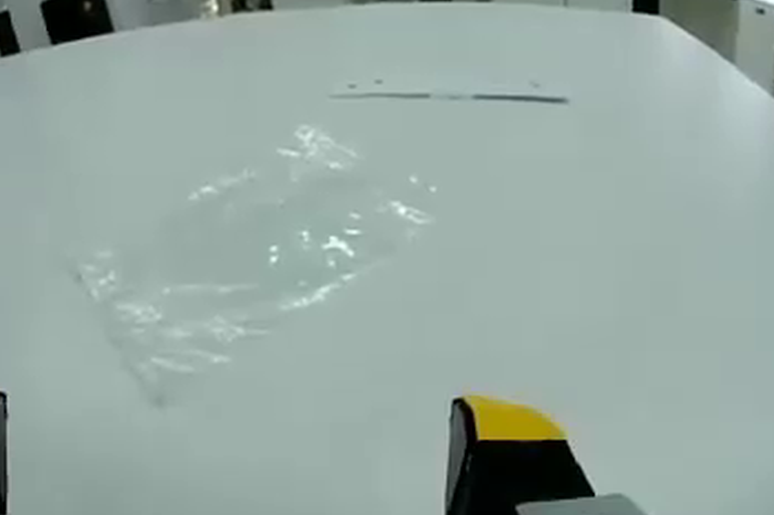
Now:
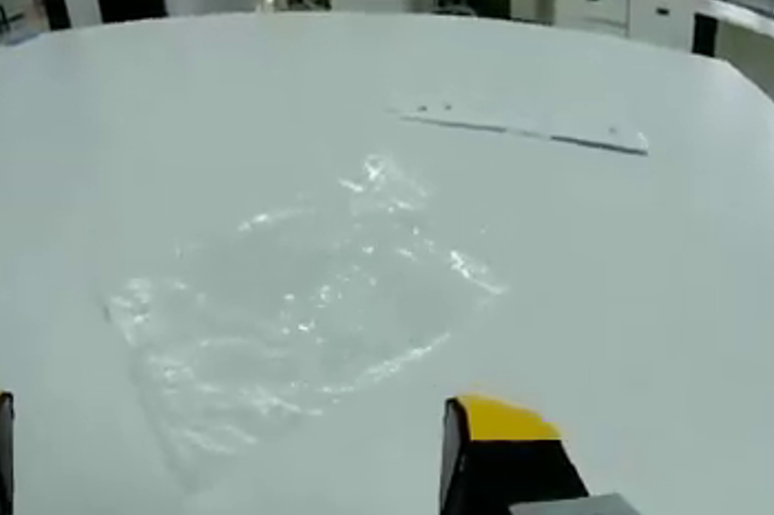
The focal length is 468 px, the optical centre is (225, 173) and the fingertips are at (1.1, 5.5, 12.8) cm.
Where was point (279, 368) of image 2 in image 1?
[234, 300]
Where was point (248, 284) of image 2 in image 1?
[201, 242]
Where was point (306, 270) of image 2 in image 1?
[252, 225]
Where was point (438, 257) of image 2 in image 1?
[374, 204]
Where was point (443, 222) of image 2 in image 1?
[377, 176]
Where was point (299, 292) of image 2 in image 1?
[247, 242]
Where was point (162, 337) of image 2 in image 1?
[127, 290]
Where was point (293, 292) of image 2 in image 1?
[241, 243]
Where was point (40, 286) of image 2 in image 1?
[17, 267]
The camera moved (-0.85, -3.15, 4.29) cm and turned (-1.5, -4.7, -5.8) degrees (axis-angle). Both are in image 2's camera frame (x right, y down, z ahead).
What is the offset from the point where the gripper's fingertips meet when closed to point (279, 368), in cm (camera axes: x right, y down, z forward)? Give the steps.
Match in image 1: (234, 300)
Lens distortion: too large to triangulate
Estimated depth ~ 23.5 cm
Right of the camera ~ 2.9 cm
Down from the camera ~ 10.5 cm
Offset = (right, down, depth) - fingertips = (2.9, 10.5, 23.5) - (1.1, 5.5, 12.8) = (1.8, 5.0, 10.7) cm
If I closed now, would that point be between the fingertips? no
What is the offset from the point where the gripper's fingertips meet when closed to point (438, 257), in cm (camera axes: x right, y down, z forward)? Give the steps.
Match in image 1: (374, 204)
Lens distortion: too large to triangulate
Estimated depth ~ 28.6 cm
Right of the camera ~ 14.2 cm
Down from the camera ~ 5.6 cm
Offset = (right, down, depth) - fingertips = (14.2, 5.6, 28.6) - (1.1, 5.5, 12.8) = (13.1, 0.1, 15.8) cm
If I closed now, would that point be between the fingertips? no
